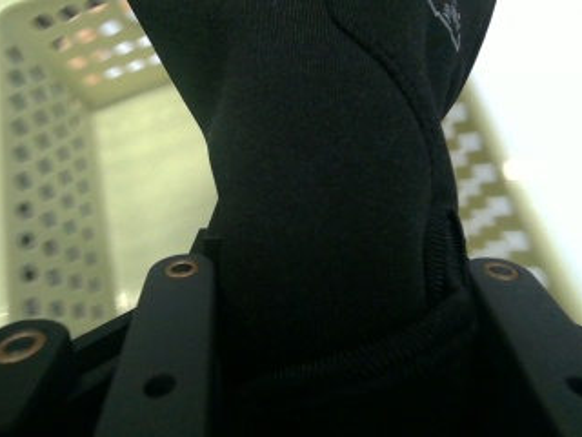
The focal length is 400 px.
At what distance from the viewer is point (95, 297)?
21.0 centimetres

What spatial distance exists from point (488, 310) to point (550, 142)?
0.215m

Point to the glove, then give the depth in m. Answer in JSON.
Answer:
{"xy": [317, 182], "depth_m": 0.071}

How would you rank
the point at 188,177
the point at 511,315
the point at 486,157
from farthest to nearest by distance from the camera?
the point at 188,177, the point at 486,157, the point at 511,315

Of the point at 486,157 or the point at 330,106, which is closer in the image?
the point at 330,106

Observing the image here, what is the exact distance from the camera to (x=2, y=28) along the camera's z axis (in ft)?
0.661

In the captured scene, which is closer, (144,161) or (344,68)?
(344,68)

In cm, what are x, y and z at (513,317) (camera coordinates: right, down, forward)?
(3.7, 1.6, 6.5)

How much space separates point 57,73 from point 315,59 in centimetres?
22.6

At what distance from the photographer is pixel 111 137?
26.0 centimetres

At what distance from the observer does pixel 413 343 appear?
0.065 m

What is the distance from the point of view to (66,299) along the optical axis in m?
0.189

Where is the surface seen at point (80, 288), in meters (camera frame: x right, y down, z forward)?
(-0.107, 0.036, 0.200)

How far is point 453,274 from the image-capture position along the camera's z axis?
7.2cm

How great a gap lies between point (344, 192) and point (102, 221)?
0.208 meters

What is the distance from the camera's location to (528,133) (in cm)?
23.7

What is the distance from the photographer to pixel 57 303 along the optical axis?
0.182 m

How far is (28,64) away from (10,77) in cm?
1.9
